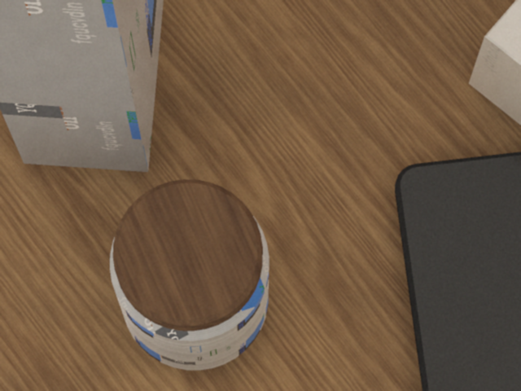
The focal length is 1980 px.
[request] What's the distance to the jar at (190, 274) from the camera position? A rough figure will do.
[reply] 74 cm.
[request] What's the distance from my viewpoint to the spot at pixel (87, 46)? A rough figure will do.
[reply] 69 cm.
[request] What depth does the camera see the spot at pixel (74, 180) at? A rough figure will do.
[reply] 85 cm.
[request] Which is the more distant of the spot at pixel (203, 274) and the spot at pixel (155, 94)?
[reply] The spot at pixel (155, 94).
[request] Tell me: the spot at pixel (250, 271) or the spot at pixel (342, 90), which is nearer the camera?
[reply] The spot at pixel (250, 271).
